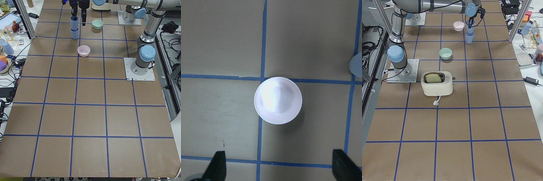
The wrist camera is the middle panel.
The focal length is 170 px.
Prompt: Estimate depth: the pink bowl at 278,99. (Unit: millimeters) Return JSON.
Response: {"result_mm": 472}

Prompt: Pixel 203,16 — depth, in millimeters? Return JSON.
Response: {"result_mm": 452}

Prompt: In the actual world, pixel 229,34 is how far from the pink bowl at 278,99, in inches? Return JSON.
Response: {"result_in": 8.5}

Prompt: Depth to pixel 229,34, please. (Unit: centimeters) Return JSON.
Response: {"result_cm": 45.6}

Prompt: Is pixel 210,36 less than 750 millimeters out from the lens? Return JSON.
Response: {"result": true}

